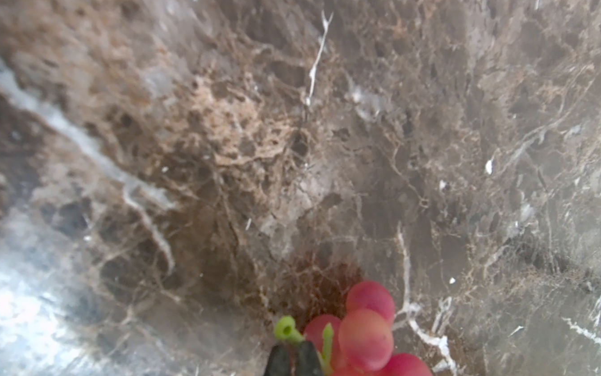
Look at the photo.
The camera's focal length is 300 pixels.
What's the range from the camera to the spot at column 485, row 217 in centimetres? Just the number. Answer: 15.6
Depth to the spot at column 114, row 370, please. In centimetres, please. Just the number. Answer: 8.8
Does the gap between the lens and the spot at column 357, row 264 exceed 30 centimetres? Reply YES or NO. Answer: NO
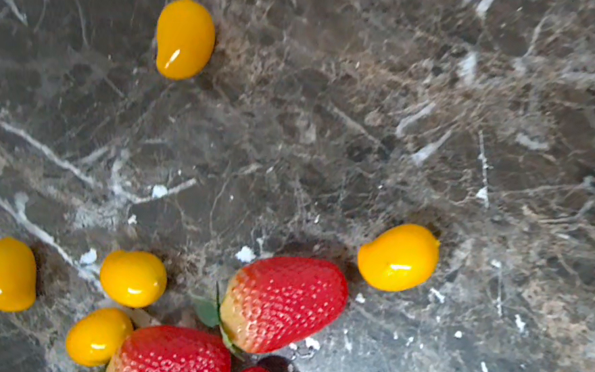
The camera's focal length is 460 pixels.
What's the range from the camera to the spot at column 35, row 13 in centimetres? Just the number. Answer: 34.2
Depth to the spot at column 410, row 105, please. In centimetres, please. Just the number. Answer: 22.2
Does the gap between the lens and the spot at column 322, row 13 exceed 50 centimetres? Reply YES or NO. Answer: NO
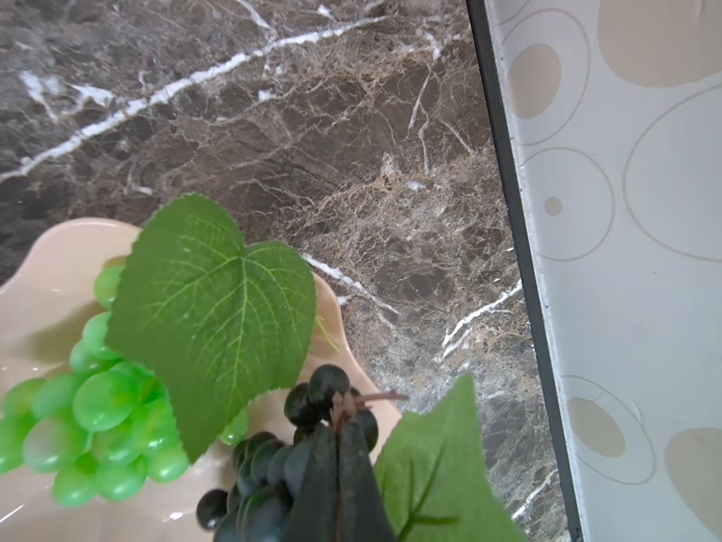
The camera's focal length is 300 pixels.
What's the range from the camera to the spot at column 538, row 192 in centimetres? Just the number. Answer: 32.3
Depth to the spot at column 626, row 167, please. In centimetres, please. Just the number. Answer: 25.3
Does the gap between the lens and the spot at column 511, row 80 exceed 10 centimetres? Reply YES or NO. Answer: YES
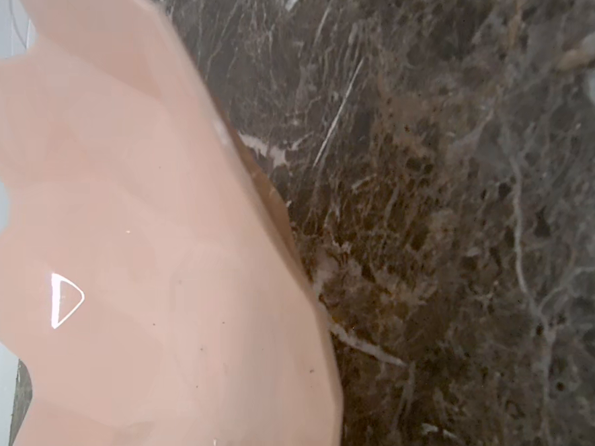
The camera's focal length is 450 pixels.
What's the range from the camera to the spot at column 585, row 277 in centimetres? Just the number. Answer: 10.9
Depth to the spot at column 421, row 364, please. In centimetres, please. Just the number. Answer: 13.7
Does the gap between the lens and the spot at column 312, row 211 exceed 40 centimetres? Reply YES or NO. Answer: NO
